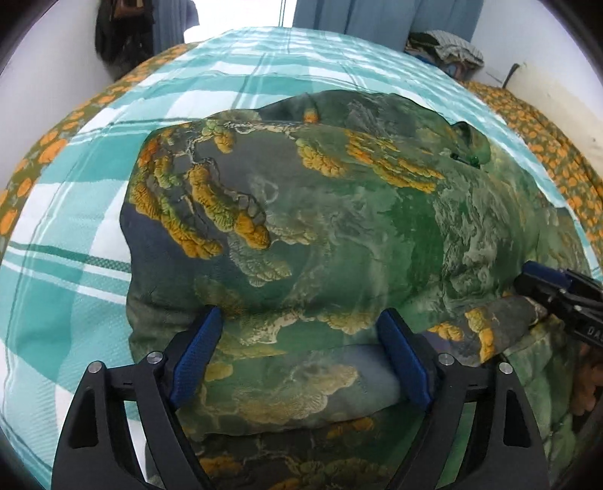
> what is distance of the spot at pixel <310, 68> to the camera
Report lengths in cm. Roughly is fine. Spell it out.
Thirty-five centimetres
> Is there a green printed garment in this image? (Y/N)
Y
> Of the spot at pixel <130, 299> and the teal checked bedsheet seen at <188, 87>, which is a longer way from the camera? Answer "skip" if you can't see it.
The teal checked bedsheet seen at <188, 87>
